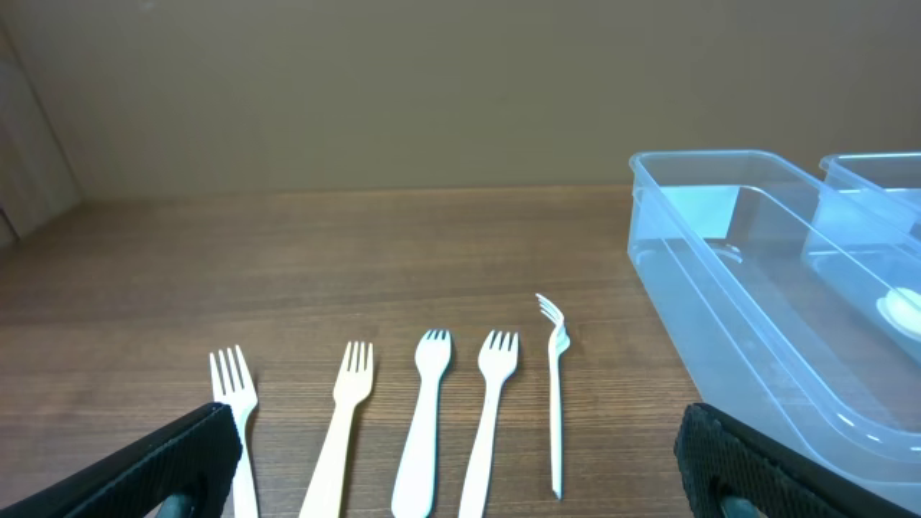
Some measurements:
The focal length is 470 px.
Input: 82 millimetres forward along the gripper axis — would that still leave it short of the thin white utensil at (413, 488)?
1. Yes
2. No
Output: 1.
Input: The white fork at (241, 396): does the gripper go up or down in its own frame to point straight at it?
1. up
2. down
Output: 2.
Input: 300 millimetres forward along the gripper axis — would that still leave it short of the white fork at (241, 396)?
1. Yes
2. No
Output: 2.
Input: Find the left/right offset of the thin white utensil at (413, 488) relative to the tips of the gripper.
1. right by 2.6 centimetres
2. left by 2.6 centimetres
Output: 2.
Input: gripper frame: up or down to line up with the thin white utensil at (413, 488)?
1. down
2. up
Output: 1.
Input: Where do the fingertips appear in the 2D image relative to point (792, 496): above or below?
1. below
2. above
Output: 2.
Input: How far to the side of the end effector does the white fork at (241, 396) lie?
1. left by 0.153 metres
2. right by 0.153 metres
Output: 1.
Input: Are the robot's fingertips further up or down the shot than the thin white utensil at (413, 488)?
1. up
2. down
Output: 1.
